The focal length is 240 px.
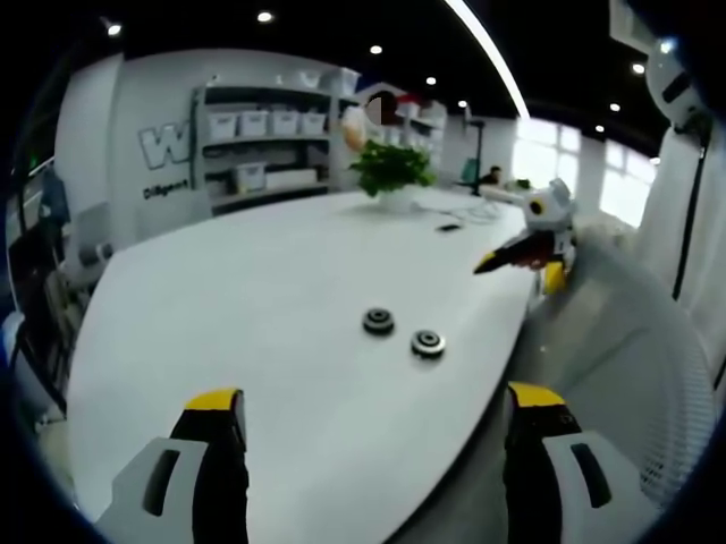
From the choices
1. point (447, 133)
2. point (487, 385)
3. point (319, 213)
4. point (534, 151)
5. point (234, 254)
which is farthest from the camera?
point (447, 133)

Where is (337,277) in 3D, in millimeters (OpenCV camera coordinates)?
(-61, -2, 457)

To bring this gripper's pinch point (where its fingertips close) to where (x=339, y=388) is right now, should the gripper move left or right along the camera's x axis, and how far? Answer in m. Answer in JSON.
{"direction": "left", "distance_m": 0.035}

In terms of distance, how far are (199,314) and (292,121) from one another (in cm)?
230.5

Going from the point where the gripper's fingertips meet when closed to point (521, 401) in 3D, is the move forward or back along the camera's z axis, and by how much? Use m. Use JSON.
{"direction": "back", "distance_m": 0.035}

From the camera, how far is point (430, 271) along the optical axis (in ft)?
1.630

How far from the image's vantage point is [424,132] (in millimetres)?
3742

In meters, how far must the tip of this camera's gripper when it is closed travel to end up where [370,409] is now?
0.122

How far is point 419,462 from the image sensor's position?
0.529 ft

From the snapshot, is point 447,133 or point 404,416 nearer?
point 404,416

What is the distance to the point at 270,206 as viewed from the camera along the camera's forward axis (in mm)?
1091

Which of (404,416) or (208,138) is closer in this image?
(404,416)

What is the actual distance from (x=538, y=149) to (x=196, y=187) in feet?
18.465

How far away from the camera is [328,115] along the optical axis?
2270mm

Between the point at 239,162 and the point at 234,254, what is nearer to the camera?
the point at 234,254

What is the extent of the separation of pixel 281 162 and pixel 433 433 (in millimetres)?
3103

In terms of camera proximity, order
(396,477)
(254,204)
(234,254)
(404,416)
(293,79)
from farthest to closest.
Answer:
1. (254,204)
2. (293,79)
3. (234,254)
4. (404,416)
5. (396,477)

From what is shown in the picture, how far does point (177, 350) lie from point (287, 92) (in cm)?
257.6

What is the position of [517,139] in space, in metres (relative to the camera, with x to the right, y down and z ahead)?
(3.091, -2.882, 3.716)

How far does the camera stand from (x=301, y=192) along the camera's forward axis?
2.895 m

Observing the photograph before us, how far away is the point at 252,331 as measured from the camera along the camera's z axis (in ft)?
1.001

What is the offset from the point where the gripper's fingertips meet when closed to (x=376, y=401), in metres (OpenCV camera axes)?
(0.003, 0.068, 0.108)

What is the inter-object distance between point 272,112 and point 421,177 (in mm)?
1832

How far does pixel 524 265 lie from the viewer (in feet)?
1.103

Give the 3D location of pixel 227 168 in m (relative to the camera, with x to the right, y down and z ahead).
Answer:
(-1.563, -1.209, 2.121)

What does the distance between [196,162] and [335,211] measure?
1584 mm

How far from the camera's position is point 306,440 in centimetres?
17.8
